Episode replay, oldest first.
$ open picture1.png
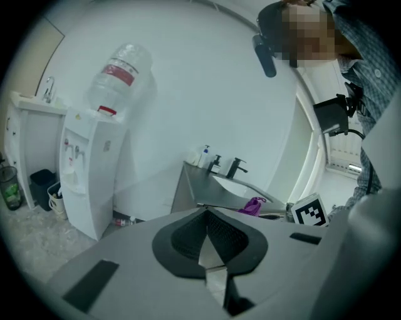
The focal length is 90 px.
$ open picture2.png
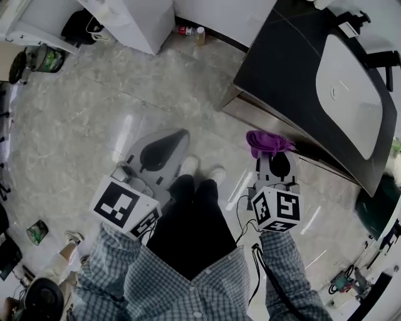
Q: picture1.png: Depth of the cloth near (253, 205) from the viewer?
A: Looks like 20.1cm.
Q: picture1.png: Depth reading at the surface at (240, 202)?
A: Its depth is about 33.7cm.
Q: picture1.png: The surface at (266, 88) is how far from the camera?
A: The camera is 74.8cm from the surface at (266, 88).
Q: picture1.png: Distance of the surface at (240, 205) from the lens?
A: Close to 30.7cm.
